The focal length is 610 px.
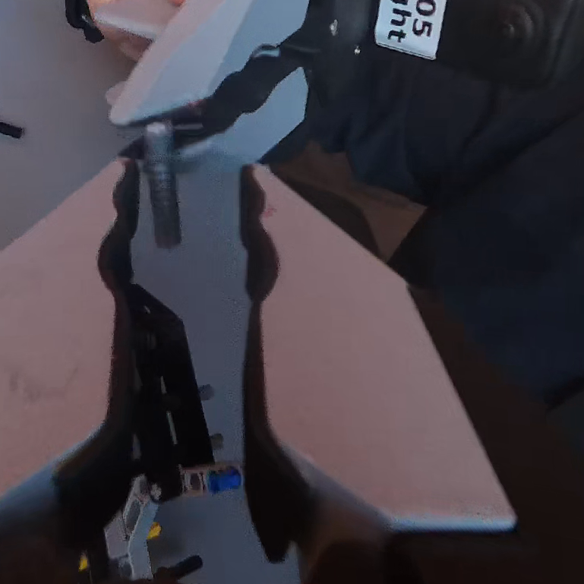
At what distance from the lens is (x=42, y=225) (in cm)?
10.2

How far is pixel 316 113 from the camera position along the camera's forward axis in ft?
0.812

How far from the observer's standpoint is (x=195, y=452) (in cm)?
19.9

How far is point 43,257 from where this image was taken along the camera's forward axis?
95 mm

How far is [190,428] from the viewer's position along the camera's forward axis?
0.200 m

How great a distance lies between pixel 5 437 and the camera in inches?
2.72

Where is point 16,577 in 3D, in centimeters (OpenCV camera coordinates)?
(-2.7, 2.7, 5.7)

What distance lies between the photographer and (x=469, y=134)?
1.418 feet

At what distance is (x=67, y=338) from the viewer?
3.24 inches

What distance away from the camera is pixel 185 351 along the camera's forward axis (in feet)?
0.671
